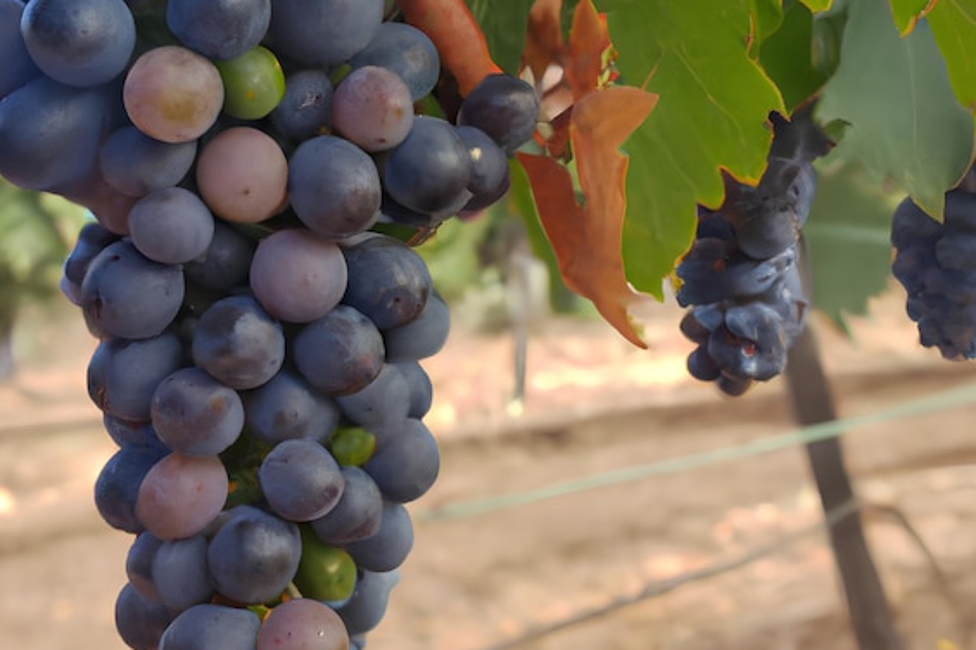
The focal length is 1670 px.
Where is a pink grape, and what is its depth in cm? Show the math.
Position in the image: (173, 94)
Edges: (126, 78), (220, 109)
Apparent size = sqrt((220 - 126)**2 + (109 - 78)**2) = 99 px
Real size ~ 1.5 cm
Depth = focal length * real size / apparent size = 1670 * 1.5 / 99 = 25.3 cm
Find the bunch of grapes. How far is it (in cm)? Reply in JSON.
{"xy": [235, 258], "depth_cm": 27.6}
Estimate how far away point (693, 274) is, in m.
0.389
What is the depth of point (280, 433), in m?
0.276
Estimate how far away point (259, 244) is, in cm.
27.5
